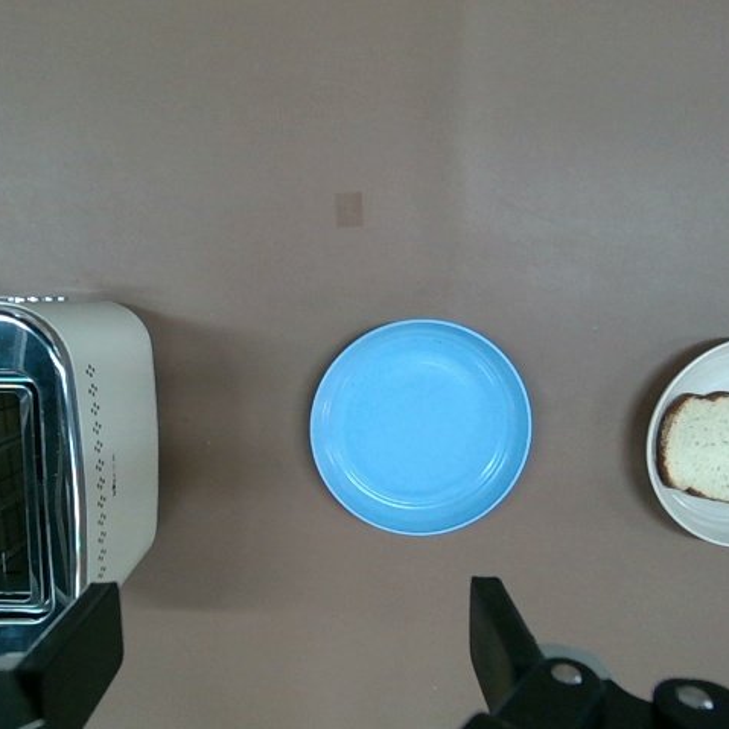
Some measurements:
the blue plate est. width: 19.8cm
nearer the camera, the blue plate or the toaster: the toaster
